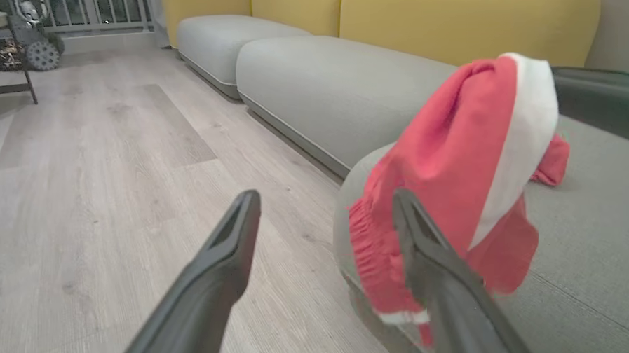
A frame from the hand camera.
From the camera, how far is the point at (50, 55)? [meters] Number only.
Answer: 2.62
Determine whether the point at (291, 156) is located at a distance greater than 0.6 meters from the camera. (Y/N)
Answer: Y
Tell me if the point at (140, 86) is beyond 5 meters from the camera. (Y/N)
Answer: N
